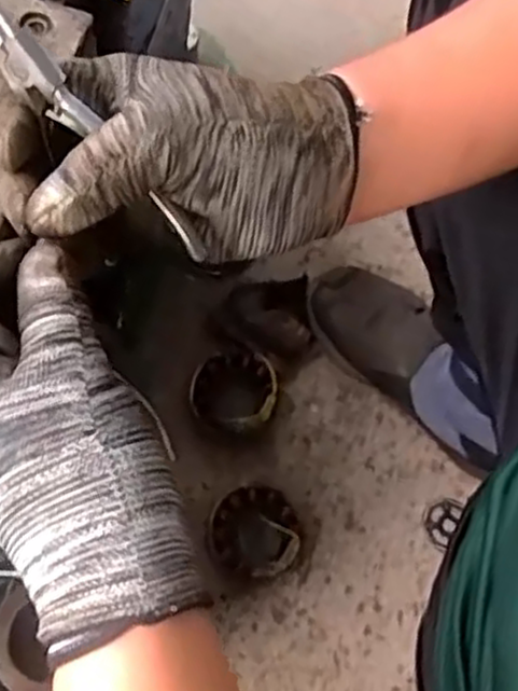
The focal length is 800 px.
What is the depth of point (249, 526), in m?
0.741
